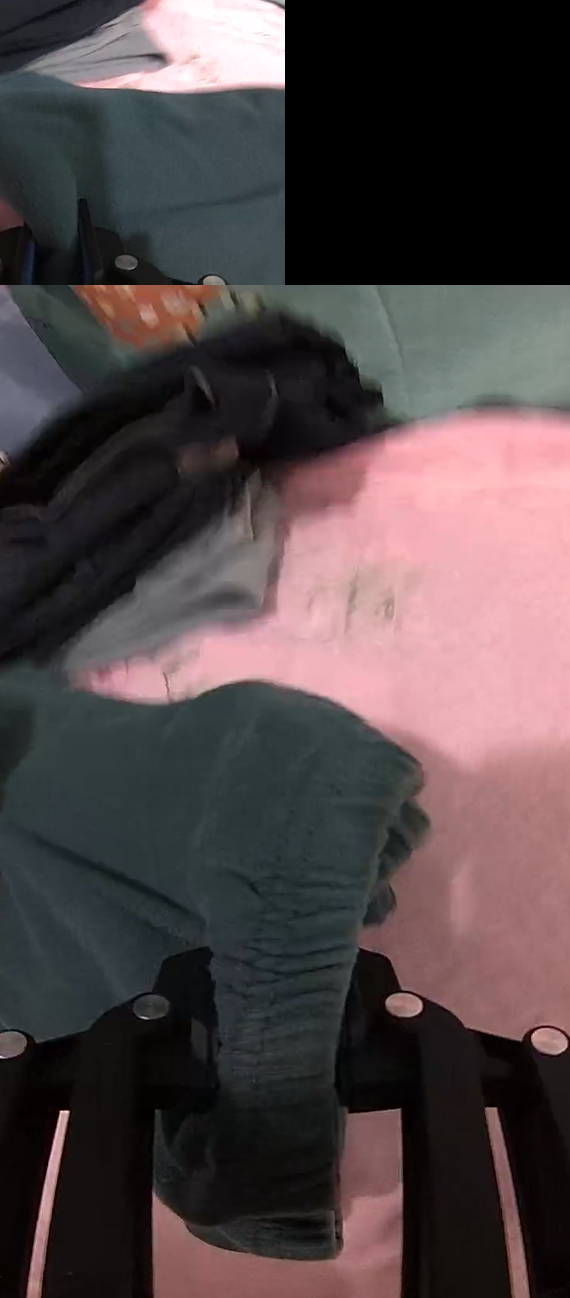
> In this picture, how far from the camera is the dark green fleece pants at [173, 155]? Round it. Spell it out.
Sixteen centimetres
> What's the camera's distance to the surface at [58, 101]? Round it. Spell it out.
Fourteen centimetres
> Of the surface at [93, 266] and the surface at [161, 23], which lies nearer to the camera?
The surface at [93, 266]
